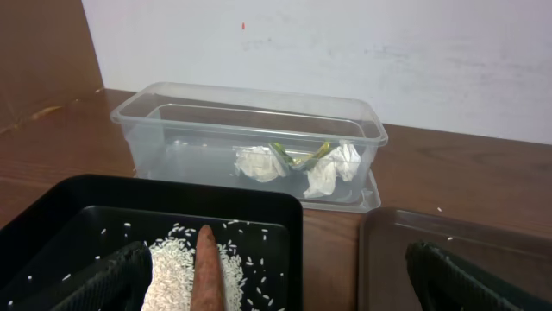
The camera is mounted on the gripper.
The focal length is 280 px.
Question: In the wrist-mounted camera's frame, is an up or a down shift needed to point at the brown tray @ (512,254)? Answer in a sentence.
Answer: Pointing the TCP at the brown tray @ (512,254) means moving it in the image down.

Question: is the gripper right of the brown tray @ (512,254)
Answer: No

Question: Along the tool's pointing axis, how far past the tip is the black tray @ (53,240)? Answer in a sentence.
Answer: To be level with the black tray @ (53,240), the gripper must still advance 5.8 inches.

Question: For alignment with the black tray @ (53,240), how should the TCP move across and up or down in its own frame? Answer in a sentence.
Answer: To line the gripper up with the black tray @ (53,240) in its own frame, it should move 9.2 inches to the left and 5.2 inches down.

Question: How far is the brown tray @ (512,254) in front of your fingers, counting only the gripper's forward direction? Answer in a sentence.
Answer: In the gripper's forward direction, the gap from the tips to the brown tray @ (512,254) measures 6.3 inches.

